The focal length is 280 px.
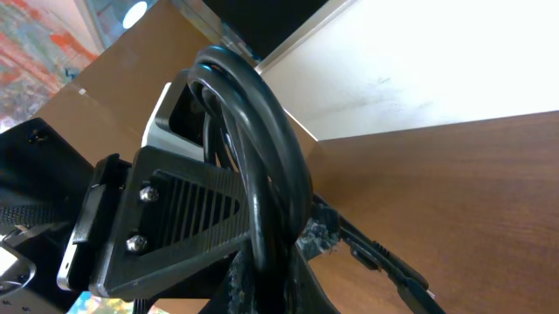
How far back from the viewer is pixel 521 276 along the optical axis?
37.5 centimetres

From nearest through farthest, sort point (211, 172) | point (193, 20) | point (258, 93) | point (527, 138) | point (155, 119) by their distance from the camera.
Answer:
point (258, 93) → point (211, 172) → point (155, 119) → point (527, 138) → point (193, 20)

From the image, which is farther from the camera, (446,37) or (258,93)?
(446,37)

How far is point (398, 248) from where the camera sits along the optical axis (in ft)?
1.80

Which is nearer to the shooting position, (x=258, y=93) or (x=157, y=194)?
(x=258, y=93)

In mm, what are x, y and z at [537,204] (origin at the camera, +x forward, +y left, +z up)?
(415, -385, -72)

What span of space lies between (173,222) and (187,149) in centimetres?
5.7

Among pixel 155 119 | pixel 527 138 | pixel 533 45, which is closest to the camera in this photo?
pixel 155 119

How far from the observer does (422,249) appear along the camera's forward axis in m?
0.51

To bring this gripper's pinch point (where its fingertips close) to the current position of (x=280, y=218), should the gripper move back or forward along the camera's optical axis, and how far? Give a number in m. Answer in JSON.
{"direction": "back", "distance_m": 0.019}

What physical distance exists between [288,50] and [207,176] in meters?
0.75

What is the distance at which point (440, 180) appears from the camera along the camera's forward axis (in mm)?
576

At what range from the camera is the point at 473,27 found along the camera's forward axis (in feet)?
1.50

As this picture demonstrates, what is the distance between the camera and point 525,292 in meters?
0.36

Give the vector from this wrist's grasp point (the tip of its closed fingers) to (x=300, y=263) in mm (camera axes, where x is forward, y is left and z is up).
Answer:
(-19, -7, 6)

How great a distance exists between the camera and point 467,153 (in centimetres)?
56.8

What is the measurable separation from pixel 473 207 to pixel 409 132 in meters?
0.32

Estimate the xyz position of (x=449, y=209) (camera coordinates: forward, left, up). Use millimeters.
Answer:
(521, -318, -100)

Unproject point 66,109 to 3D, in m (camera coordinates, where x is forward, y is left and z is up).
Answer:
(0.815, 0.611, 0.134)

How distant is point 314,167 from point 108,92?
2.374 ft

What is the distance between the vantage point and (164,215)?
0.12 m

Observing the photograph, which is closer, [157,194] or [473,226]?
[157,194]

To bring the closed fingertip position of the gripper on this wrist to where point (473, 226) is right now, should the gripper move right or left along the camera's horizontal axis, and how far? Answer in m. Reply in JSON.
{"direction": "right", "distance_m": 0.326}

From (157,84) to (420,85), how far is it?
0.77 metres

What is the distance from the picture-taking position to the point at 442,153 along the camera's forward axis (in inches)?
24.45

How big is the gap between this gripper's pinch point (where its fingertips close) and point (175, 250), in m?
0.04

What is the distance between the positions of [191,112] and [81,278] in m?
0.10
